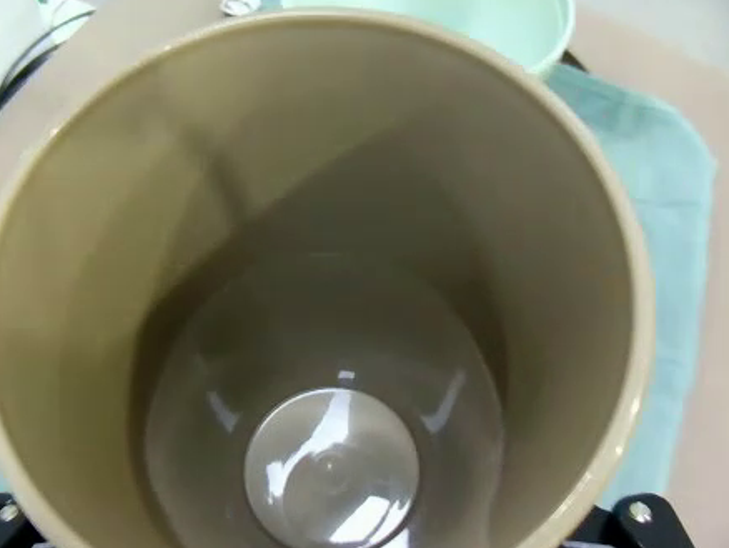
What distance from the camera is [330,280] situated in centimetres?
14.7

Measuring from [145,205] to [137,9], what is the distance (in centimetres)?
36.4

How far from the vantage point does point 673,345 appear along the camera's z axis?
293 mm

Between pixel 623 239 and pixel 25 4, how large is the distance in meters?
0.597

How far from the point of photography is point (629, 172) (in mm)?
360

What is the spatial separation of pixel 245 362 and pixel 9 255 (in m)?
0.072

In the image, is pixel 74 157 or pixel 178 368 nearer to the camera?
pixel 74 157

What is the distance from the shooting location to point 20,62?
0.493 meters

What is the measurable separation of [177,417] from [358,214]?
6.4 centimetres

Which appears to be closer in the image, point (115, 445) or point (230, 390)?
point (115, 445)

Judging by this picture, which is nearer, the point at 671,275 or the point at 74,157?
the point at 74,157

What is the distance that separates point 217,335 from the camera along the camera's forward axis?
5.62 inches

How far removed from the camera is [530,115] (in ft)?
0.319

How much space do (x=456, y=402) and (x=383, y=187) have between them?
0.054 m

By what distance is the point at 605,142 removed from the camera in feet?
1.217

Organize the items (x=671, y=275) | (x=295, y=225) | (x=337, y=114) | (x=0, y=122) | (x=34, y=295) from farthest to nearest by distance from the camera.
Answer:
(x=0, y=122) → (x=671, y=275) → (x=295, y=225) → (x=337, y=114) → (x=34, y=295)

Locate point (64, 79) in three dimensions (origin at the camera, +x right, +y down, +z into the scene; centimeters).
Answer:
(-20.6, -13.3, 36.6)

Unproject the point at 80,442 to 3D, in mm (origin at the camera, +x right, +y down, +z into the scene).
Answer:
(-49, 30, 96)

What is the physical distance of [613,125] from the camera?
0.373 m

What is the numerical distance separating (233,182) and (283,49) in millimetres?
32

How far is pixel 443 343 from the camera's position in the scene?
5.72 inches

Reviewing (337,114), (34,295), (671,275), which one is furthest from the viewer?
(671,275)

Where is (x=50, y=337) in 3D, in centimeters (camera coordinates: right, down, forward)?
(-5.4, 1.2, 9.5)
